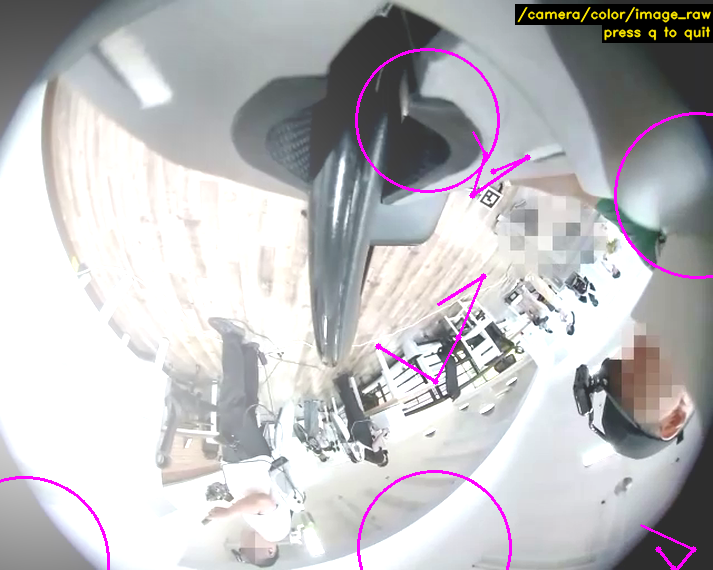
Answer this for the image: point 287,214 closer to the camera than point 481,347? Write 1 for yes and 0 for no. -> 1
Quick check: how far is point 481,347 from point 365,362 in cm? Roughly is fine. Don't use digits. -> one hundred seventy-five centimetres
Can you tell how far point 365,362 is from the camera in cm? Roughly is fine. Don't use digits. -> two hundred sixty-four centimetres
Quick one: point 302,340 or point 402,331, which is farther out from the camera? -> point 402,331
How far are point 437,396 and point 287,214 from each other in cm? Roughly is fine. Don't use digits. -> three hundred twenty-one centimetres
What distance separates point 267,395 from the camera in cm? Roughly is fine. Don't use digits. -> two hundred sixty-eight centimetres
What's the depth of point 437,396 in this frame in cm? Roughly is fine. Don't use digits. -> two hundred thirty-four centimetres
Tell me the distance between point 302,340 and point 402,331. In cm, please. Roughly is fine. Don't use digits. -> one hundred thirty-two centimetres
